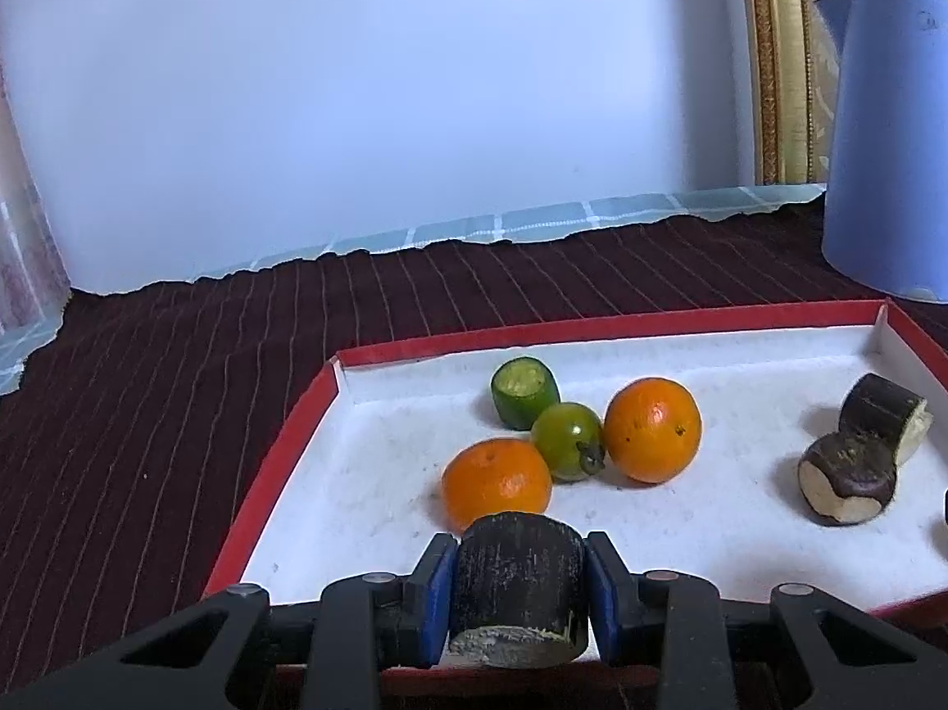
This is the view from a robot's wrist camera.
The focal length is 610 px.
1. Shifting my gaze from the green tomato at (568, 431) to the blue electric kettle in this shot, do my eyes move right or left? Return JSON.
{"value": "right"}
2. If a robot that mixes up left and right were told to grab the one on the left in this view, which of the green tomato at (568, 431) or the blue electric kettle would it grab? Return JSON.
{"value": "the blue electric kettle"}
